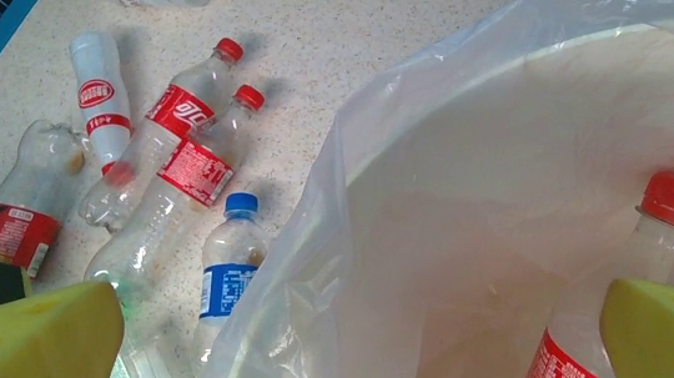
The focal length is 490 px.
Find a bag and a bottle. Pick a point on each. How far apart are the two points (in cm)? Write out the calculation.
Bag: at (577, 85), depth ≈ 15.3 cm
Bottle: at (196, 94), depth ≈ 52.1 cm
Offset in the image plane ≈ 23.8 cm
Depth offset = 52.1 - 15.3 = 36.8 cm
Total distance = sqrt(offset in the image plane^2 + depth offset^2) = sqrt(23.8^2 + 36.8^2) = 43.8 cm
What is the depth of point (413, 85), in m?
0.149
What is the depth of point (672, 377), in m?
0.074
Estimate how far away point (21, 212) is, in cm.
48.7
